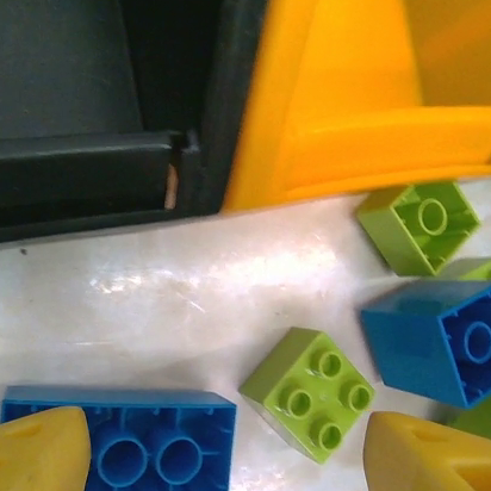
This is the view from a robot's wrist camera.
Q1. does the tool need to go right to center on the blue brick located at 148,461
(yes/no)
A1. No

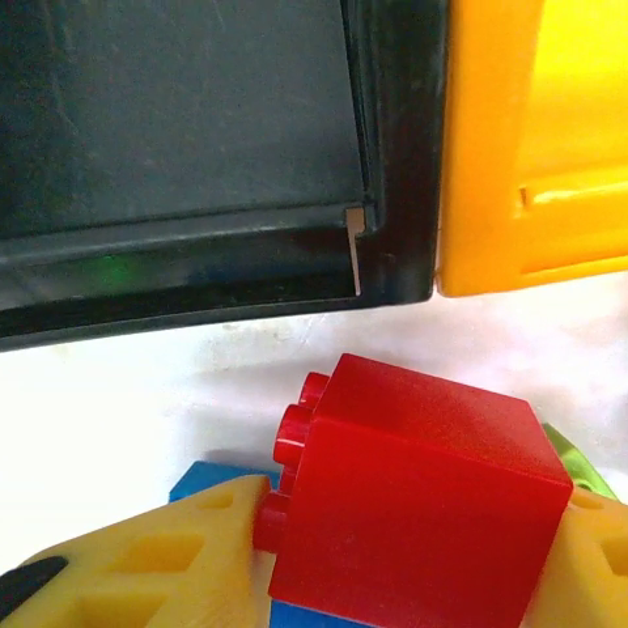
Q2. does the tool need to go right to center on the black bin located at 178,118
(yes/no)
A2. No

